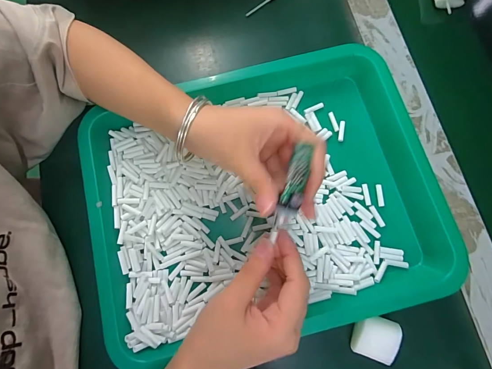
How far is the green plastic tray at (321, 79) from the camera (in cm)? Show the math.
Endpoints: (92, 256), (430, 165)
Physical span: about 34.5 cm
Span in the image = sqrt((430 - 92)^2 + (256 - 165)^2) = 350 px
Focal length: about 290 px
Distance = focal length * physical span / span in the image = 290 * 34.5 / 350 = 28.6 cm
